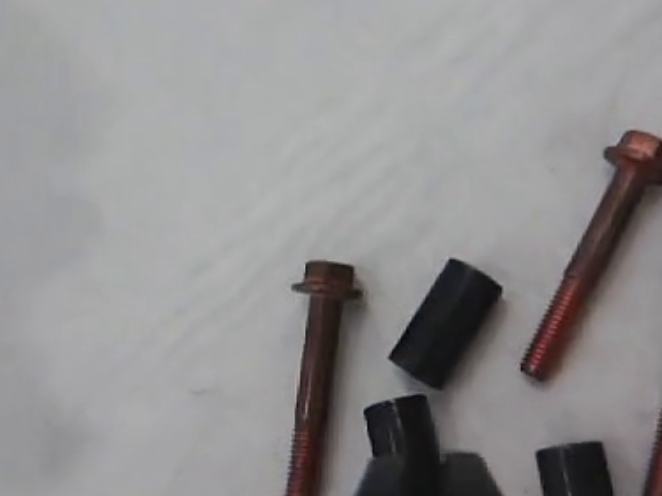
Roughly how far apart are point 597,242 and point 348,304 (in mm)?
74

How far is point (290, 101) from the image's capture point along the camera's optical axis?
27.4 centimetres

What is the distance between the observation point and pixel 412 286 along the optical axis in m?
0.249

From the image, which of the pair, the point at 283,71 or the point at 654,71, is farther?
the point at 283,71

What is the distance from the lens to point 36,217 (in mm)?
291

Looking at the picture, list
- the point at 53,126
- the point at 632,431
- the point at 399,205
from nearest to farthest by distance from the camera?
the point at 632,431, the point at 399,205, the point at 53,126

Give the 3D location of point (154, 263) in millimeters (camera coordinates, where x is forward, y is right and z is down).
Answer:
(275, -54, 5)

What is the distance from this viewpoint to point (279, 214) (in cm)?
26.6

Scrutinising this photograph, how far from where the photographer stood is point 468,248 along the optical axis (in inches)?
9.69

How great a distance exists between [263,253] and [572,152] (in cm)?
9.7

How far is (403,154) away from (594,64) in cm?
6.2

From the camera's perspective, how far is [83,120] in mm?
295

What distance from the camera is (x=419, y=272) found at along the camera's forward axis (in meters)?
0.249

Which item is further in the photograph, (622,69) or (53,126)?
(53,126)

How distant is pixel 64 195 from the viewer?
0.290 meters

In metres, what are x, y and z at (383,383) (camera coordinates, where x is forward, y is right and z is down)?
(0.245, 0.015, 0.039)

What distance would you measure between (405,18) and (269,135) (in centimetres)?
5.6

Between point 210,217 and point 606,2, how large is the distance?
13.6 cm

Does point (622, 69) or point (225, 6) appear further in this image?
point (225, 6)

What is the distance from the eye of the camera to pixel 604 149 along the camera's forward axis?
230 mm

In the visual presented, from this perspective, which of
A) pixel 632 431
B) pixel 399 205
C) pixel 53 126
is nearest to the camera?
pixel 632 431

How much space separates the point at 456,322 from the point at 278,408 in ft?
0.199

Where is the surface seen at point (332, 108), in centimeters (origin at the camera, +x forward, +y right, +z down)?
(26.9, 0.1, -4.3)
